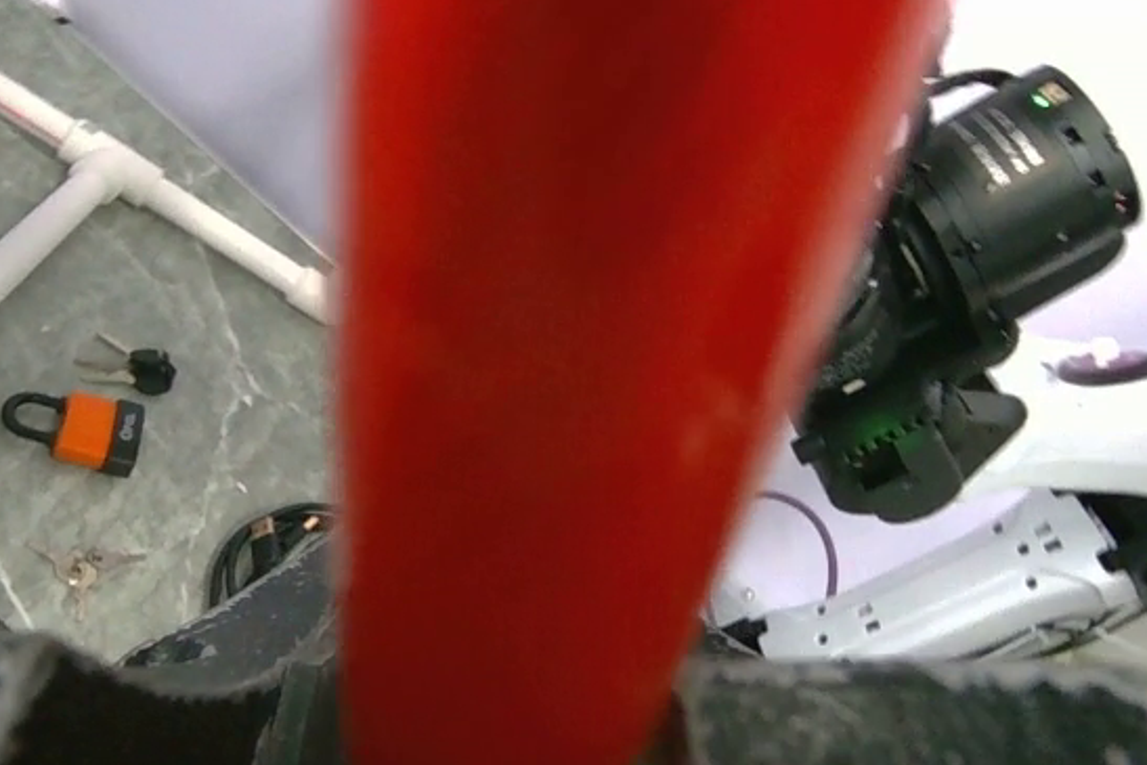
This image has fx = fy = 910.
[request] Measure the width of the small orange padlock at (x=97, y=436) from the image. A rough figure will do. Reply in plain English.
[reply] Somewhere near 0.04 m.
